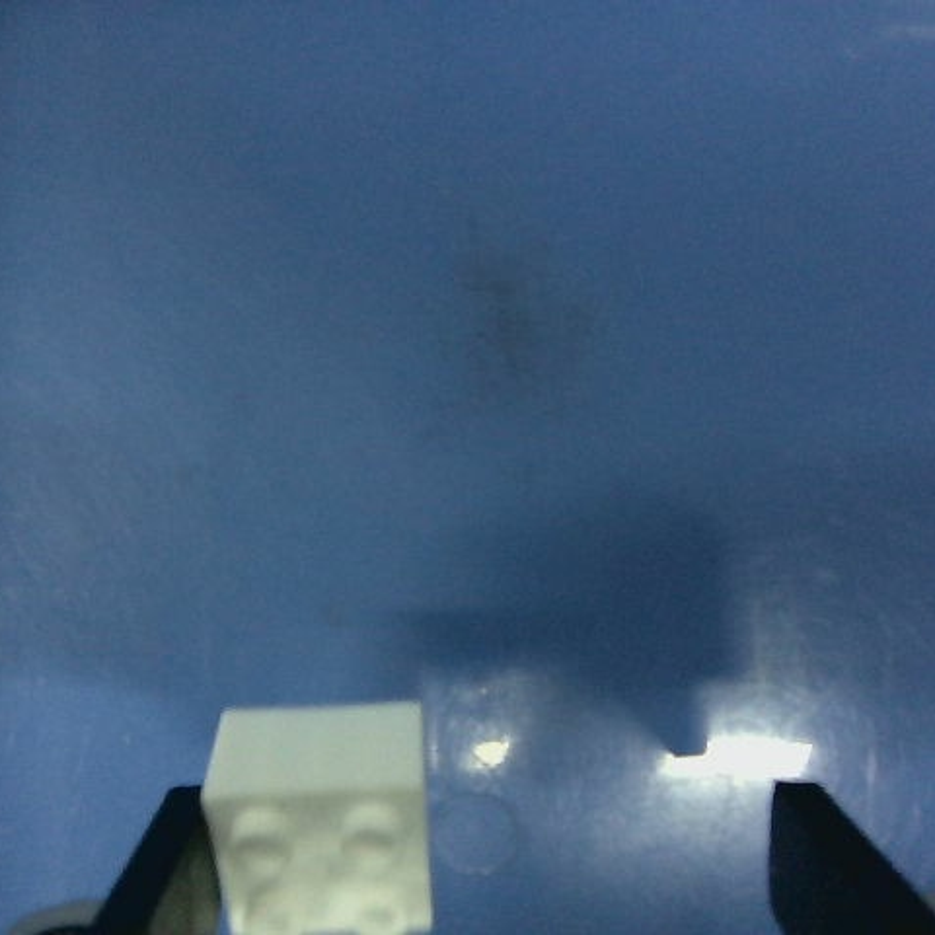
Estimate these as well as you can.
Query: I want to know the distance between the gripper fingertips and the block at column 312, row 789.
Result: Close to 4.2 cm.
